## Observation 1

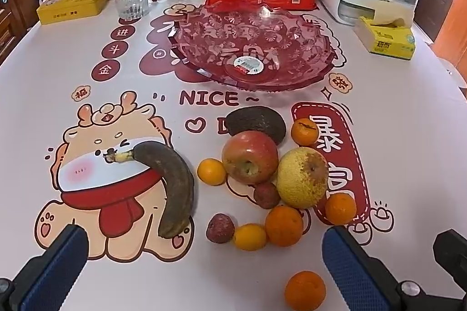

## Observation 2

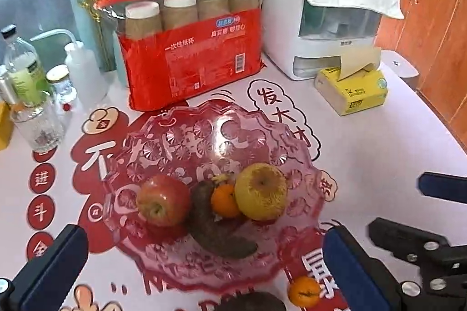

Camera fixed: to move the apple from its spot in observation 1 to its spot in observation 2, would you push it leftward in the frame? Yes.
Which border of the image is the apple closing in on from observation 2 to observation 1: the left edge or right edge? Right edge.
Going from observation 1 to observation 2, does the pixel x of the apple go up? No.
